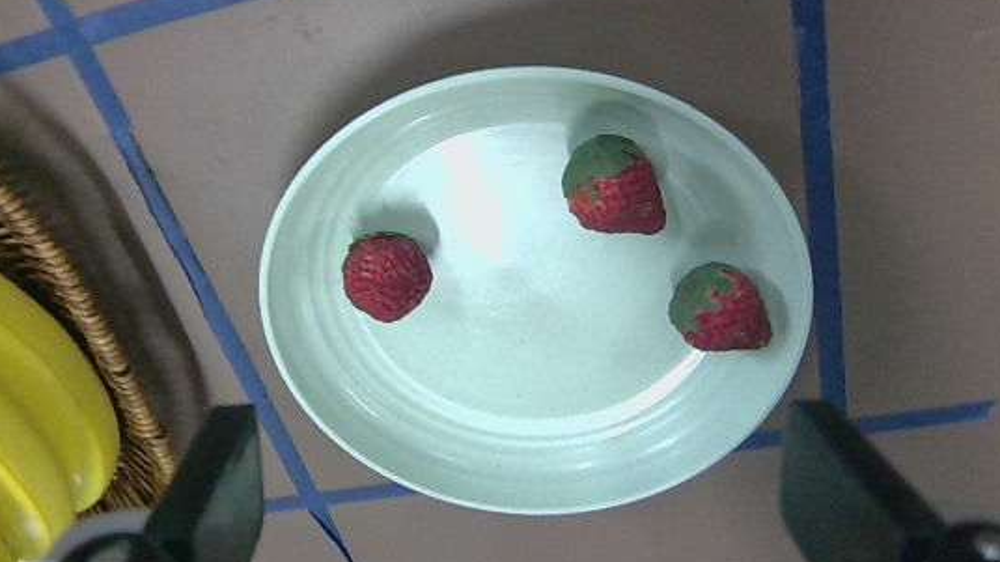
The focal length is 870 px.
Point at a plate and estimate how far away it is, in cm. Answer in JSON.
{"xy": [540, 389], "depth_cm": 35.4}
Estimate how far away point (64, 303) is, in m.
0.337
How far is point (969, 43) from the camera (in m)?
0.274
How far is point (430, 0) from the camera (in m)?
0.280
